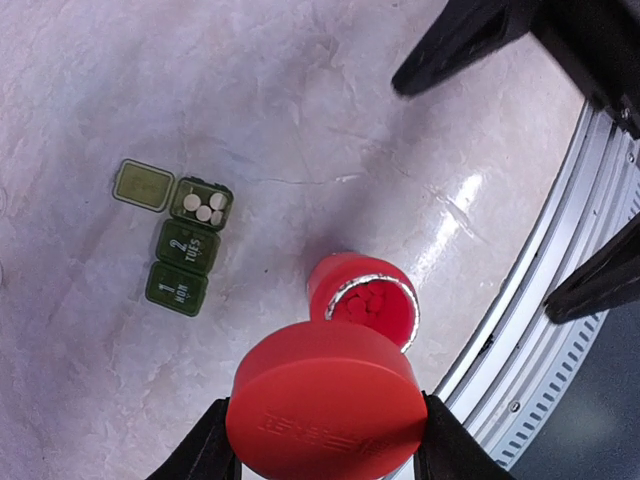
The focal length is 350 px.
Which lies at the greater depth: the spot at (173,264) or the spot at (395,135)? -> The spot at (395,135)
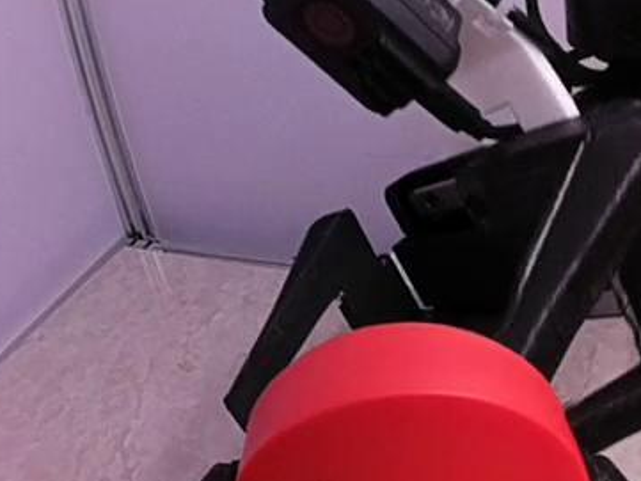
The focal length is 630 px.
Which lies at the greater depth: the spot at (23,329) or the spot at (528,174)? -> The spot at (23,329)
